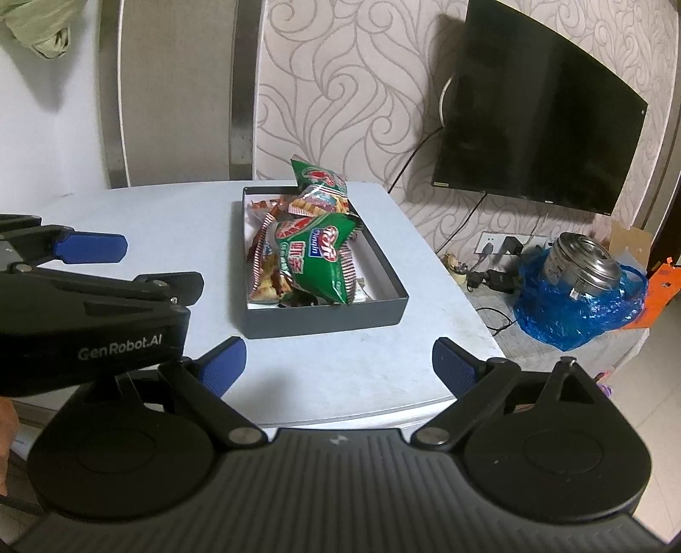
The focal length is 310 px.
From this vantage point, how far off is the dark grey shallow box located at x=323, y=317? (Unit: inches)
12.5

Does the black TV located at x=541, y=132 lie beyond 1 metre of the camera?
no

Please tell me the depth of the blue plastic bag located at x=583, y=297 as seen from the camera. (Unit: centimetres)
72.9

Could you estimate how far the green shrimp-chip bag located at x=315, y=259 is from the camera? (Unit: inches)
12.0

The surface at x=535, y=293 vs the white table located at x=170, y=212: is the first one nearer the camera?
no

